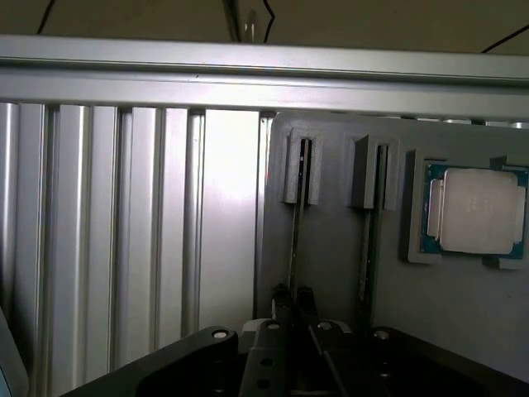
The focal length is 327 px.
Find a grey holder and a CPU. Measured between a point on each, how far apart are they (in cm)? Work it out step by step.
Grey holder: pixel (331, 272), depth ≈ 17.3 cm
CPU: pixel (476, 212), depth ≈ 16.0 cm
Gap in the image plane ≈ 7.7 cm
Depth gap = 17.3 − 16.0 = 1.3 cm
Total distance = √(gap in the image plane² + depth gap²) = √(7.7² + 1.3²) = 7.8 cm
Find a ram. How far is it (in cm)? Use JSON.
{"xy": [295, 239], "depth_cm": 16.9}
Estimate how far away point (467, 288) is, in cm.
17.4
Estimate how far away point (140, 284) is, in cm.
17.8
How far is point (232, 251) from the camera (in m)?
0.179
